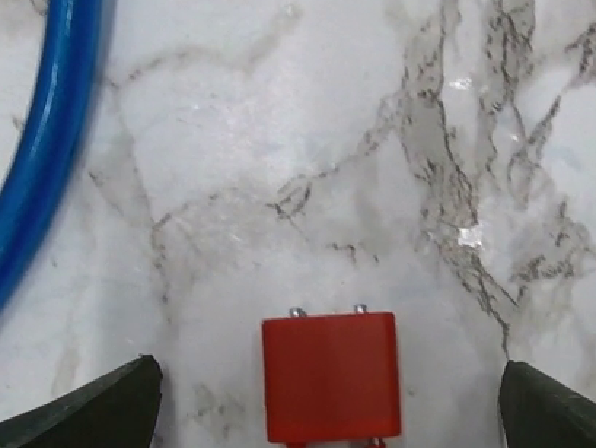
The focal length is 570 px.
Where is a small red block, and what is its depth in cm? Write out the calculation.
Position in the image: (331, 365)
Edges: (266, 381), (398, 374)
Size in pixels = √((398 - 266)² + (381 - 374)²) = 132 px
Physical size ≈ 3.2 cm
Distance = focal length · physical size / size in pixels = 570 · 3.2 / 132 = 13.8 cm
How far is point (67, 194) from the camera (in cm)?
15.6
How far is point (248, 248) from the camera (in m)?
0.158
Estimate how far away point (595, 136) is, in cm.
16.5
